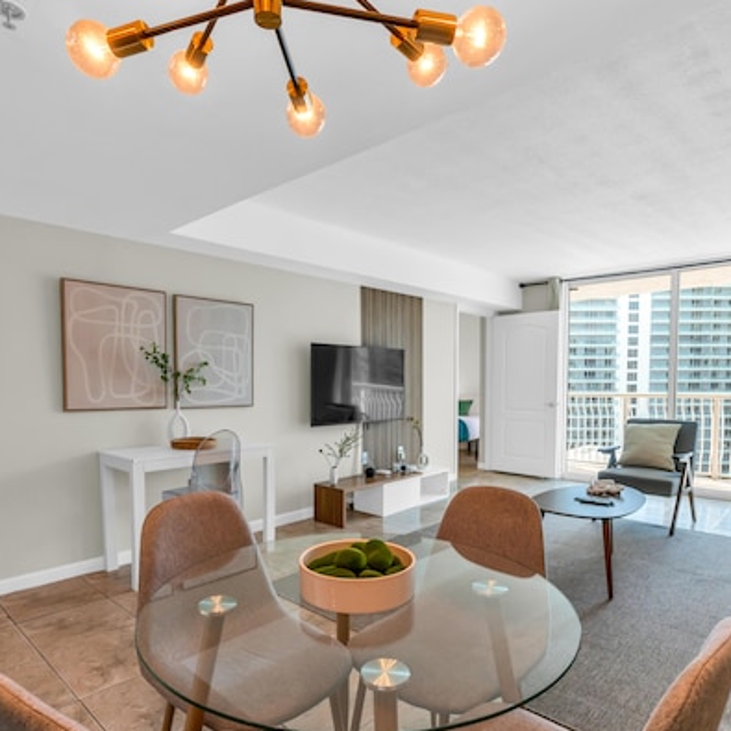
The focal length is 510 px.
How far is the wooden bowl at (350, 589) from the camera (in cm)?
127.0
